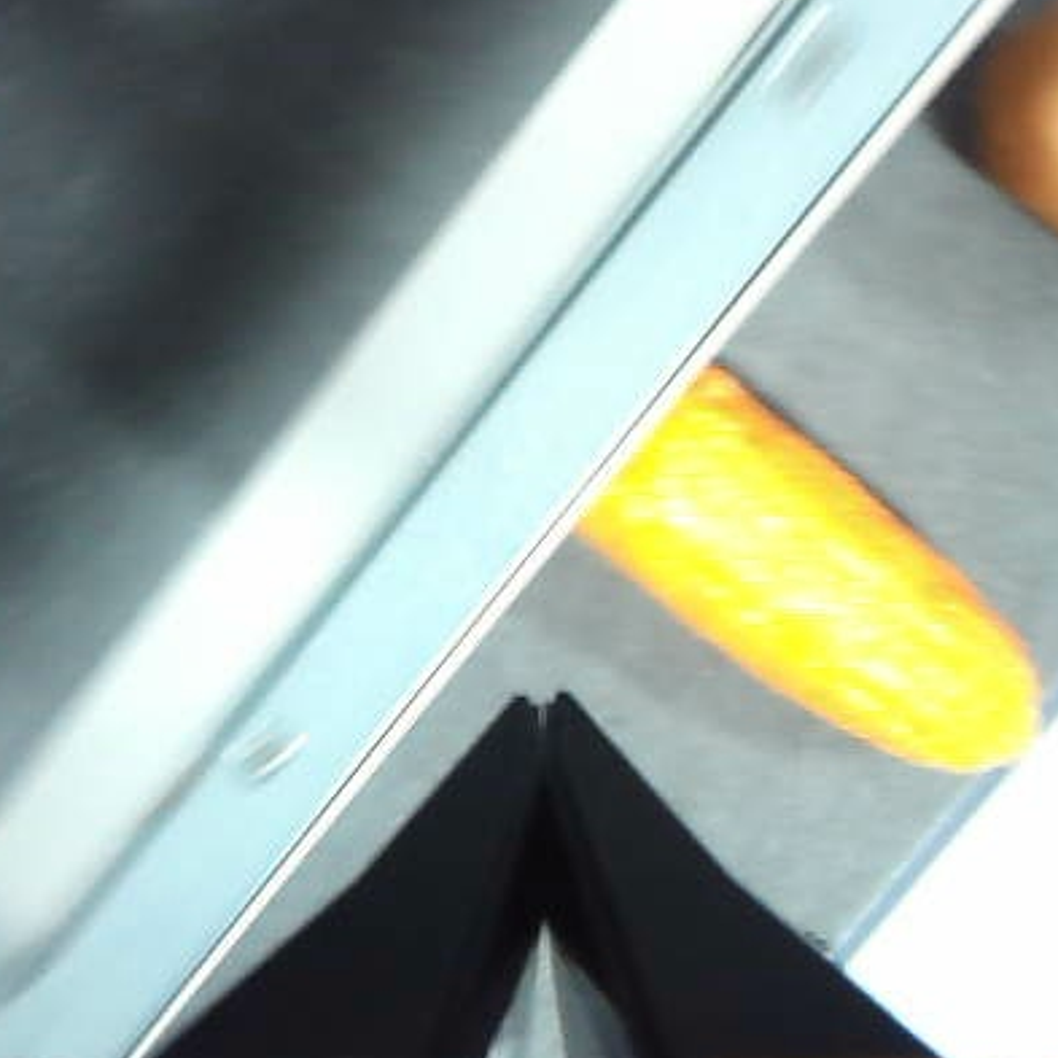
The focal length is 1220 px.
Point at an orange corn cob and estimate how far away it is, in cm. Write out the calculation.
Pixel: (744, 526)
Edge pixels: (763, 680), (897, 518)
Apparent size = √((897 − 763)² + (680 − 518)²) = 210 px
Physical size ≈ 4.4 cm
Depth = focal length × physical size / apparent size = 1220 × 4.4 / 210 = 25.6 cm
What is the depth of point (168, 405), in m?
0.26
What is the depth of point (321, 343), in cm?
25.9
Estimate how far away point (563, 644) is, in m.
0.28
